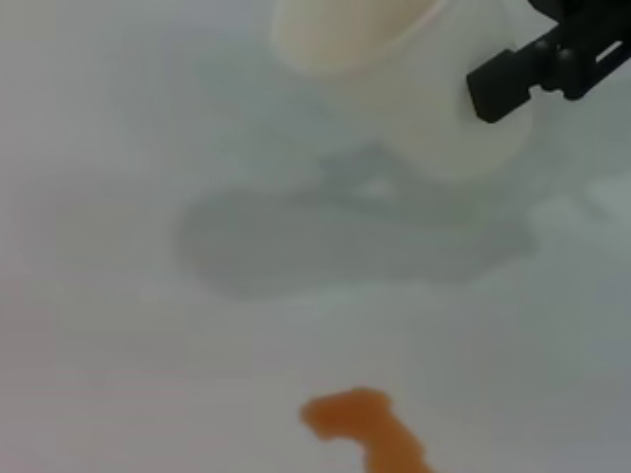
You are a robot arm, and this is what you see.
Who's closer to the camera, pixel <558, 264> or pixel <453, 414>? pixel <453, 414>
Between pixel <619, 356> and pixel <453, 414>, how far is it (centimetres)? A rough figure will do. Number only. 7
depth from camera for pixel <95, 358>
(in centimetres) A rough figure will do. Number only. 41
Which of pixel <196, 155> or pixel <619, 356> is the shorter distance from the camera? pixel <619, 356>
What's the distance to pixel <278, 410> from the camera position (centimetres)? A rough figure will do. Number only. 40
Camera distance of pixel <333, 54> (centimetres)? A rough figure will do. Number only. 45
